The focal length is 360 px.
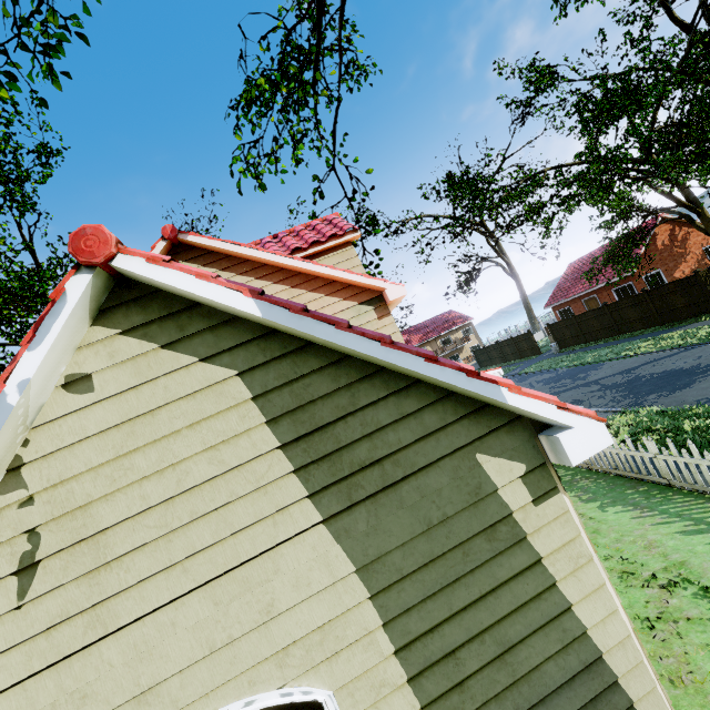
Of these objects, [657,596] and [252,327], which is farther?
[657,596]

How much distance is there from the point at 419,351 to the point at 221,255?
673 cm

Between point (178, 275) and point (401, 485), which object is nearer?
point (178, 275)

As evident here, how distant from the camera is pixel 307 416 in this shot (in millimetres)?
3264

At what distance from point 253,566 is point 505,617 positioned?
7.60 ft

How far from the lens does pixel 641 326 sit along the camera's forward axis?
23703 mm

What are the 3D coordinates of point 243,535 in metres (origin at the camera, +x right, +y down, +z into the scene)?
(-0.95, 1.54, 3.04)

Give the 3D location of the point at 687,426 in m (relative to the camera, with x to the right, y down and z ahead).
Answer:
(8.75, 1.88, 9.34)

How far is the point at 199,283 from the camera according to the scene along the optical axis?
3010 millimetres

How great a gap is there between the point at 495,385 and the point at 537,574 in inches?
71.8

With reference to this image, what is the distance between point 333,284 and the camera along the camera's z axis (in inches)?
342

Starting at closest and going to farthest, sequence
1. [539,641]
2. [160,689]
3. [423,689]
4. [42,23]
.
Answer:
[160,689] < [423,689] < [539,641] < [42,23]

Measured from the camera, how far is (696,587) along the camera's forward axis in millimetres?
5023

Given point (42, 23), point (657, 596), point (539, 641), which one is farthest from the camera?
point (42, 23)

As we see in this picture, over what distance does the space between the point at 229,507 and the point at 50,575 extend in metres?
1.40

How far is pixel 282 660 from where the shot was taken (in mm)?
2918

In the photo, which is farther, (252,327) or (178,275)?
(252,327)

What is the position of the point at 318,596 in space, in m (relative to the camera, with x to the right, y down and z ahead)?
(-0.31, 2.06, 3.03)

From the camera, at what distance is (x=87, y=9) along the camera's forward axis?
20.7 ft

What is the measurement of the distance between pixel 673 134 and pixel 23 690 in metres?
25.7

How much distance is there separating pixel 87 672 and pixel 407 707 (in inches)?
101

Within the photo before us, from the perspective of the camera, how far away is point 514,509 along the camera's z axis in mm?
3377

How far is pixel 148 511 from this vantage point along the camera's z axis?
2965 mm
